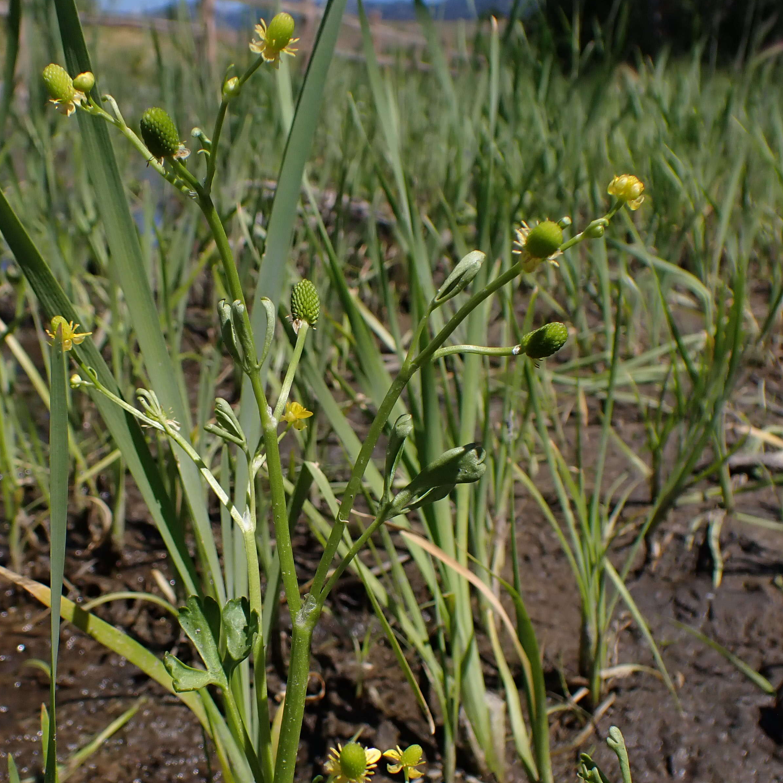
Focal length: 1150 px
Q: From the camera's viewpoint, is the grass blade near (85, 352) closer in than the green flower stem near (389, 408)? Write 1 for yes and 0 for no.
A: 0
Q: Could you estimate how far point (673, 721) is from the camera?
A: 38.7cm
Q: Let me know the depth of point (746, 774).
A: 36.4cm
Q: From the camera, how far is point (737, 713)?
A: 38.6cm
Q: What's the camera's distance to point (586, 730)?
A: 38.3cm
Q: how far is the grass blade near (85, 352) from the green flower stem near (389, 408) in real life
A: 7.8cm
